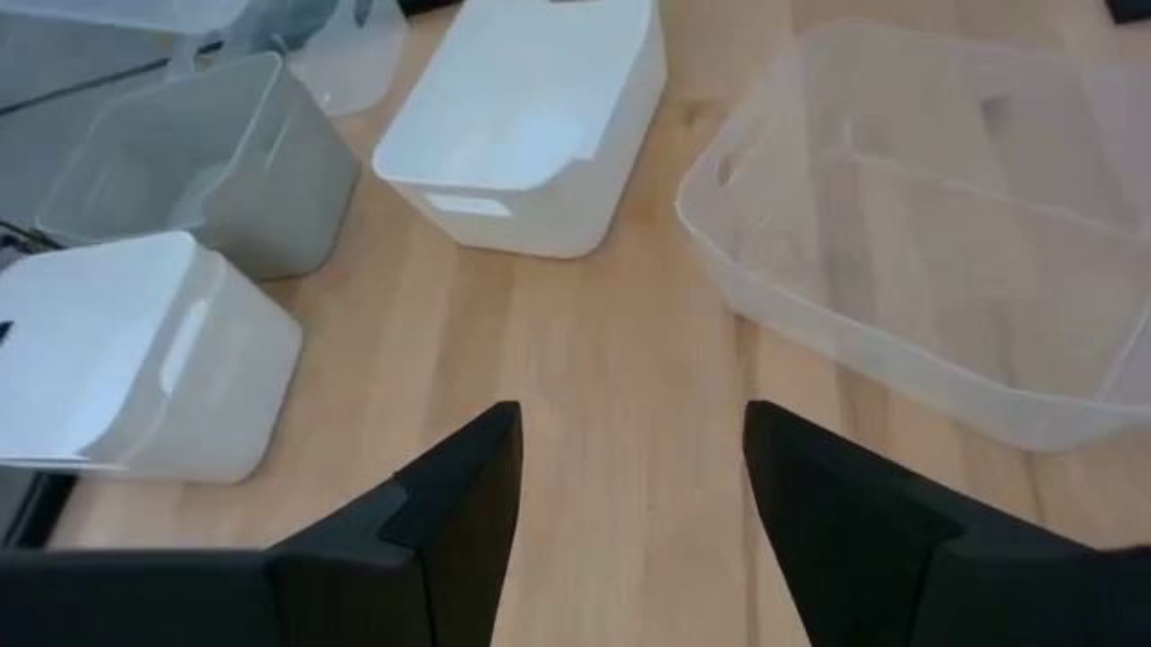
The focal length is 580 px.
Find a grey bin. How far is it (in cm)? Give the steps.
Location: (218, 132)
Edge pixels: (89, 135), (353, 181)
Apparent size = √((353 − 89)² + (181 − 135)²) = 268 px
Actual size ≈ 21.8 cm
Distance from the camera = focal length × actual size / apparent size = 580 × 21.8 / 268 = 47.2 cm
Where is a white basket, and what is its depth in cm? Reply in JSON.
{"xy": [912, 205], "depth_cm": 31.7}
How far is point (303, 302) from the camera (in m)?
0.449
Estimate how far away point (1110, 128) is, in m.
0.300
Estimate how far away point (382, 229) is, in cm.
45.7
